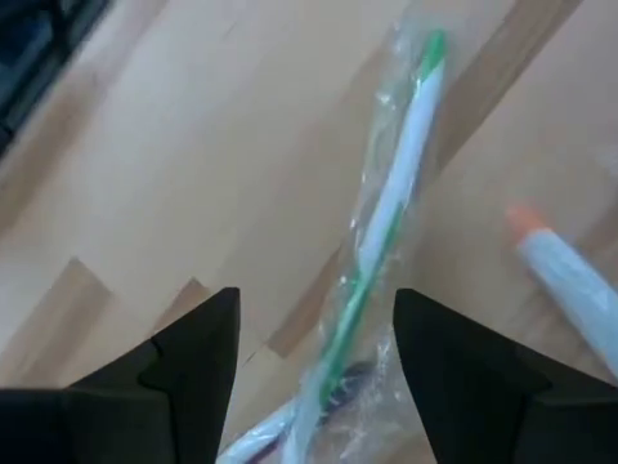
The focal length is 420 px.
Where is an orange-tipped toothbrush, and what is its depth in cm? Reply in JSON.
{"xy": [587, 303], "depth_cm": 11.8}
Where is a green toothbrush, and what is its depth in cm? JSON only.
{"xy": [374, 245], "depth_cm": 13.4}
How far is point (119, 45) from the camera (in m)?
0.165
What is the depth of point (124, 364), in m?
0.066
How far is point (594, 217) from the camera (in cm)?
12.2
